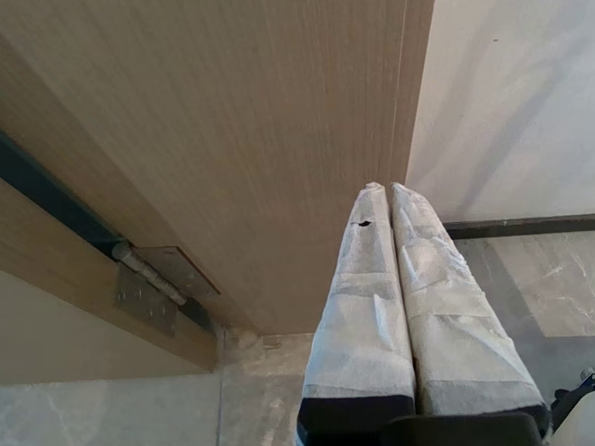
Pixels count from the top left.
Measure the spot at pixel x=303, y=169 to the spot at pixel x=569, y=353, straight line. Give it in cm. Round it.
59 cm.

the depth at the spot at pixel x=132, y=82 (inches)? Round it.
10 in.

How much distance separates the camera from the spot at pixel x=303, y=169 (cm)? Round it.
32 cm.

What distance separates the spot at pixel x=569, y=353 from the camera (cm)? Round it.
67 cm.

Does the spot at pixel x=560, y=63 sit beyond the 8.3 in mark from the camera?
Yes.

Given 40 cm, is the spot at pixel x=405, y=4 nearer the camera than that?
Yes.

